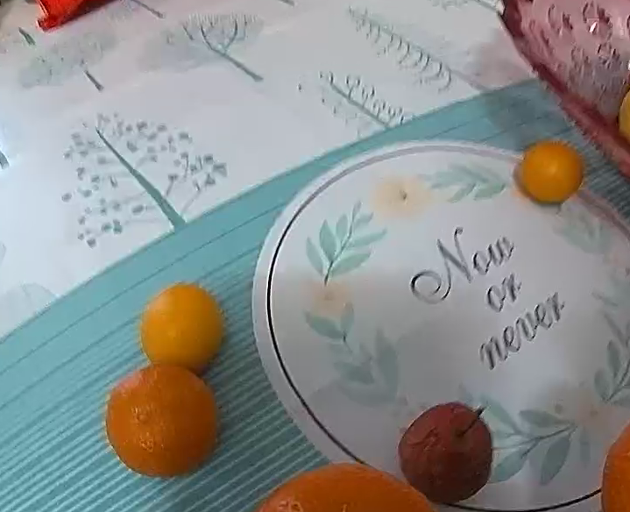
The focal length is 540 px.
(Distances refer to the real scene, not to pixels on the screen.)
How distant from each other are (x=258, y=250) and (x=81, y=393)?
10.1 centimetres

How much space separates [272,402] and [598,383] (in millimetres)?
136

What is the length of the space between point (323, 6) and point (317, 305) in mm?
293

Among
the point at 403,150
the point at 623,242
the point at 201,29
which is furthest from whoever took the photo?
the point at 201,29

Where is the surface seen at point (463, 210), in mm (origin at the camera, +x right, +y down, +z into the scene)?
(72, -24, 261)

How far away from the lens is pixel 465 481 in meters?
0.158

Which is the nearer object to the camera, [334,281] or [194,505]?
[194,505]

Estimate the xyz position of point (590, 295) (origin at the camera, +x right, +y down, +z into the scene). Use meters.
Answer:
(0.128, 0.012, 0.230)

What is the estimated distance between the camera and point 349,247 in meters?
0.247

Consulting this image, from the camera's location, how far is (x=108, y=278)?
0.242m

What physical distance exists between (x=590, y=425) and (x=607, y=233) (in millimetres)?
112

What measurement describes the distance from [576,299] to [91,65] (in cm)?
36.6

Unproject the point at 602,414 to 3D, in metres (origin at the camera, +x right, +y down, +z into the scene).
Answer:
(0.119, 0.059, 0.192)

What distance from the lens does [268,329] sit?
22.1cm

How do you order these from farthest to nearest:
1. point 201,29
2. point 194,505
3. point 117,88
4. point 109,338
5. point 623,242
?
point 201,29 → point 117,88 → point 623,242 → point 109,338 → point 194,505

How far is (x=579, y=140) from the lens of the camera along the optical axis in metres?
0.303

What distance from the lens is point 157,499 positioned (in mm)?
176

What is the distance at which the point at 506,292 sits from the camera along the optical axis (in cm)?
23.0

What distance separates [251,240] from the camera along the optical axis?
0.825ft

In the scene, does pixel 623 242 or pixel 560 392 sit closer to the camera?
pixel 560 392

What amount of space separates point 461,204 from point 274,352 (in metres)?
0.121

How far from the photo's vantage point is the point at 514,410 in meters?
0.195

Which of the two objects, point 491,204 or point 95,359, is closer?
point 95,359
